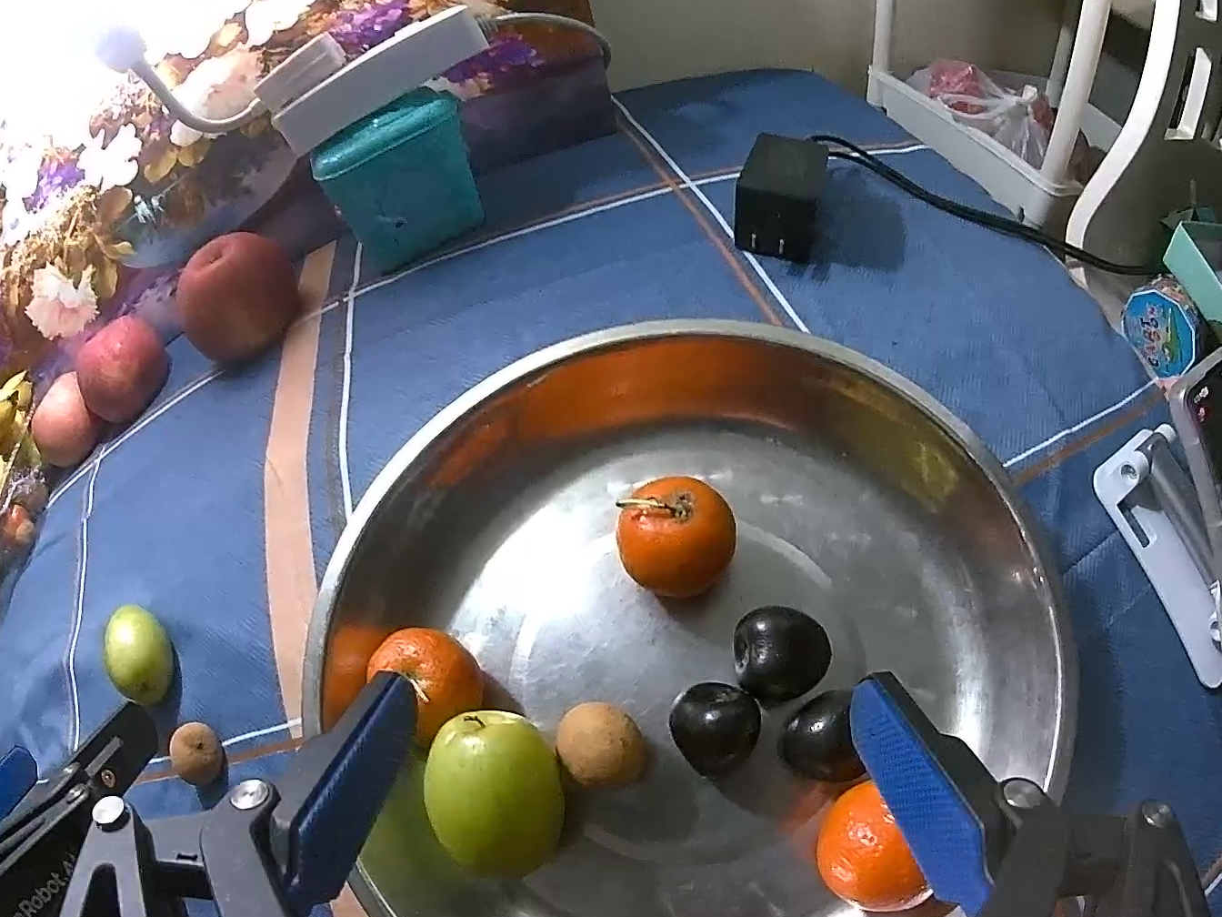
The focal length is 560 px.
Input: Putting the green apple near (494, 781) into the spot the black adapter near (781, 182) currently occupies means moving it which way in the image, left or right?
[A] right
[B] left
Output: A
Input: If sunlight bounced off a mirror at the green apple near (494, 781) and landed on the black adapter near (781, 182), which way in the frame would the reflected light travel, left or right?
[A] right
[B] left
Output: A
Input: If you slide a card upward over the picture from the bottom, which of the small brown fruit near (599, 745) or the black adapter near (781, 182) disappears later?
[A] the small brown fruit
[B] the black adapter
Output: B
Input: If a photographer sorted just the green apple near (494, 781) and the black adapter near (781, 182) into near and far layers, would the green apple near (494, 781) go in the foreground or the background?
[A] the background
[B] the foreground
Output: B
